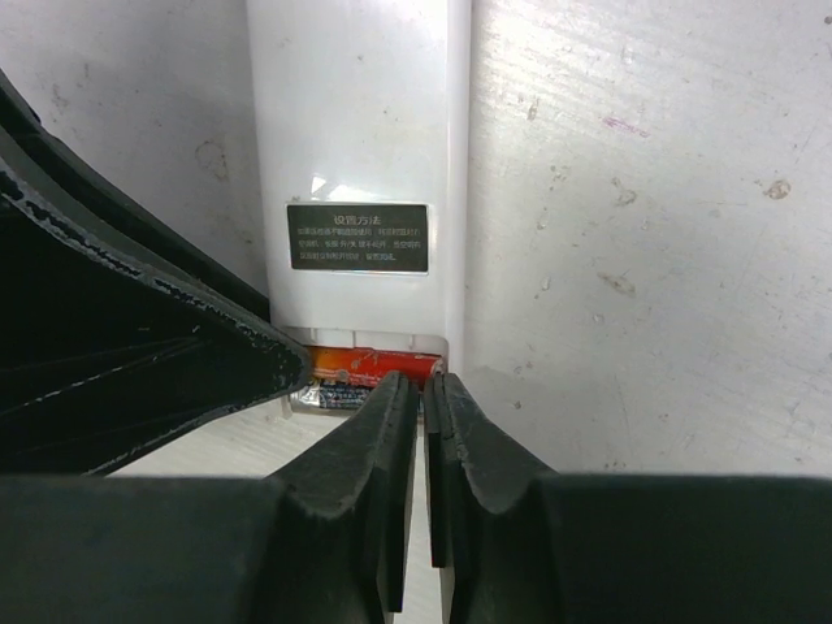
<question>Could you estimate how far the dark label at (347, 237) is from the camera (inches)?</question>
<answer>5.8 inches</answer>
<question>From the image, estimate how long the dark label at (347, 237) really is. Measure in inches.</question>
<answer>1.4 inches</answer>
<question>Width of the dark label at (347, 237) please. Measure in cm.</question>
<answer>1.7 centimeters</answer>
